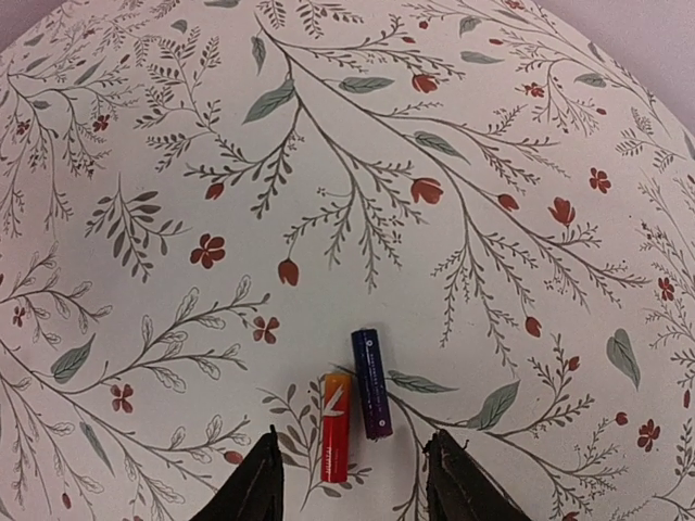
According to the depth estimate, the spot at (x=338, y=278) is 16 cm from the camera.
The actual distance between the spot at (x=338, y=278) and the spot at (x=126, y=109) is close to 17 cm.
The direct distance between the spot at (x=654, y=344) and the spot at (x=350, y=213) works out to 17 cm.
